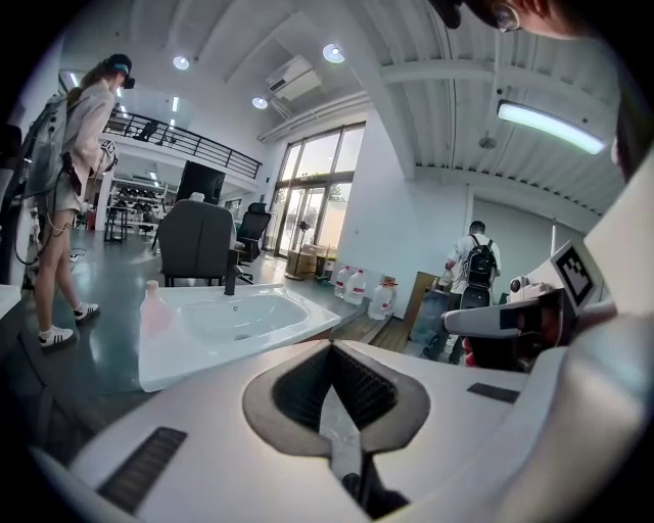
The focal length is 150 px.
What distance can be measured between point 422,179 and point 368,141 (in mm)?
1686

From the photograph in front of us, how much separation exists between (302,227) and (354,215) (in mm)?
1126

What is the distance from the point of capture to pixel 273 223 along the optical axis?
5.151m

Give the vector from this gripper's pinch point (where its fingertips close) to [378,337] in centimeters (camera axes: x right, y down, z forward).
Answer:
(61.6, 89.9, 165.9)

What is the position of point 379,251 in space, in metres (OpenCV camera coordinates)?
(0.982, -0.184, 2.890)

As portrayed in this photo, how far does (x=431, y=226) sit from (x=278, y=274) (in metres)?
2.955

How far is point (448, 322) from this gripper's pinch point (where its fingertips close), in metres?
0.113

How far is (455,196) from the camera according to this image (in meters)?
2.117

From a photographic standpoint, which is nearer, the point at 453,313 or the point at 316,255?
the point at 453,313

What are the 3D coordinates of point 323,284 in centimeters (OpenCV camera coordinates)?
(-9.9, 45.7, 302.3)

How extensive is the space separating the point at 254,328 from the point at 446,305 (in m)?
2.230

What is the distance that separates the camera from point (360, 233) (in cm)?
312.6

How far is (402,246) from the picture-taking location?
2654mm

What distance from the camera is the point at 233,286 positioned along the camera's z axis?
0.542m

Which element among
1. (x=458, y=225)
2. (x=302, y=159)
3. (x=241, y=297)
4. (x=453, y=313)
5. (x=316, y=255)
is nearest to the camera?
(x=453, y=313)

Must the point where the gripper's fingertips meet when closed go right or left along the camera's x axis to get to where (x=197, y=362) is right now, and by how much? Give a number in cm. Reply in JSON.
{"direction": "left", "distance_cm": 25.7}

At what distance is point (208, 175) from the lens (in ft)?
3.583

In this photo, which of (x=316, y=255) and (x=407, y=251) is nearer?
(x=407, y=251)

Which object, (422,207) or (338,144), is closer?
(422,207)

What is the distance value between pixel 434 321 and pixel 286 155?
6.747 m

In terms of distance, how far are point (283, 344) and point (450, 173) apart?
3404mm

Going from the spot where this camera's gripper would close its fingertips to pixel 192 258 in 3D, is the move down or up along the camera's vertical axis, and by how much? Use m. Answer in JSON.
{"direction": "up", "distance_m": 0.066}

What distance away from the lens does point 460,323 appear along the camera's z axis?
0.382ft

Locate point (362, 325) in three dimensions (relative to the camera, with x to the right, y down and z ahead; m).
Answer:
(0.417, 0.792, 1.810)

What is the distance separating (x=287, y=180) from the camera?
4.988m

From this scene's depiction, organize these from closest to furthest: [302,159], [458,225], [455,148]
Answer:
[455,148]
[458,225]
[302,159]

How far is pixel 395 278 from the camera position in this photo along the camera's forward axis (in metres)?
2.692
